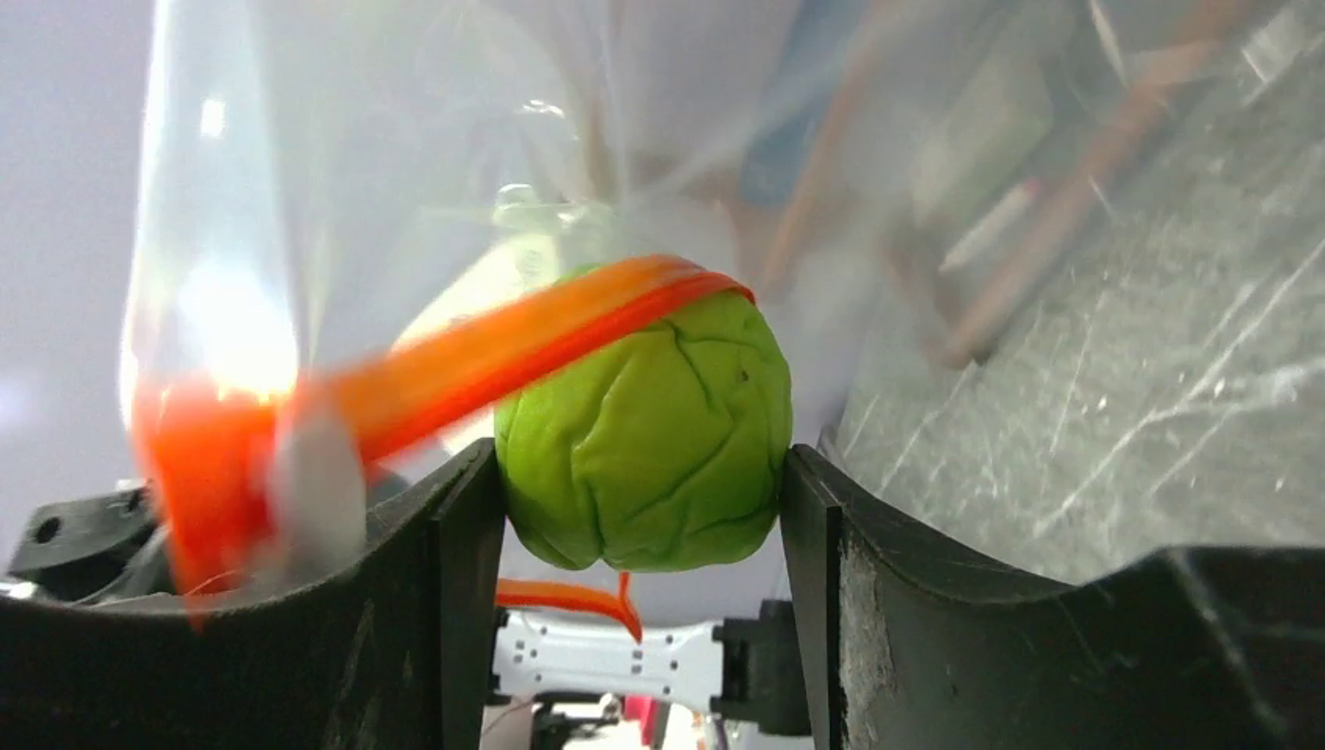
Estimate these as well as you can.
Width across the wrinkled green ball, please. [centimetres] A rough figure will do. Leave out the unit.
6
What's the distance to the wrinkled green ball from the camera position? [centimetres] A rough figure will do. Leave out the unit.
12
